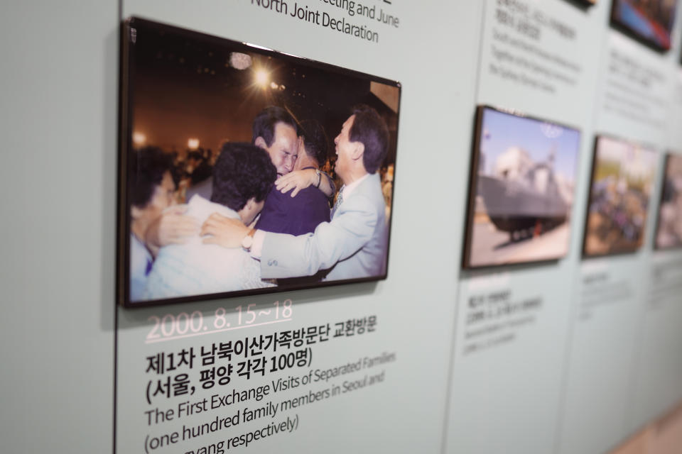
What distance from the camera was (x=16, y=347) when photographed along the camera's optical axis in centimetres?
95

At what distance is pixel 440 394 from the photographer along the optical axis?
1874 mm

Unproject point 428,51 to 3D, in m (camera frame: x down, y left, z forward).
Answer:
(-0.65, -0.33, 1.58)

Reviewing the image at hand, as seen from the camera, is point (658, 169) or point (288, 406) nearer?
point (288, 406)

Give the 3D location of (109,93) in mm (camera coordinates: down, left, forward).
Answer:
(-311, 538, 987)

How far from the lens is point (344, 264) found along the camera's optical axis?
139 centimetres

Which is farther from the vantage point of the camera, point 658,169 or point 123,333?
point 658,169

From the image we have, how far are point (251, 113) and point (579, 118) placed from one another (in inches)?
77.3

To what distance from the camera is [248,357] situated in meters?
1.27

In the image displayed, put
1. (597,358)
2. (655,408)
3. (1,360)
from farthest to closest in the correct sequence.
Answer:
1. (655,408)
2. (597,358)
3. (1,360)

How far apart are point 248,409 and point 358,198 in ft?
2.42

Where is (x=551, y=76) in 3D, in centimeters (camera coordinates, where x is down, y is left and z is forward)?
(-75, -105, 212)

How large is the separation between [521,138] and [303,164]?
3.80ft

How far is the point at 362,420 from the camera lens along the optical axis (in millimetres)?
1587

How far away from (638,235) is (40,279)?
3257 mm

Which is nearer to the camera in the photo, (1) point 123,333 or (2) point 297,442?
(1) point 123,333

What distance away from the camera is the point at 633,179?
2.71 metres

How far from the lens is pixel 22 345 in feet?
3.12

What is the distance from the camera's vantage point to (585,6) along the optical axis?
2.21 meters

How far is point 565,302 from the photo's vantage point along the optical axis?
2469 mm

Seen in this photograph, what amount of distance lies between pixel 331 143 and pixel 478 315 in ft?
3.81

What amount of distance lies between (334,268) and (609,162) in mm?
2028

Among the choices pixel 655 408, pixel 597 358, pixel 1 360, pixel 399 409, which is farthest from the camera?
pixel 655 408
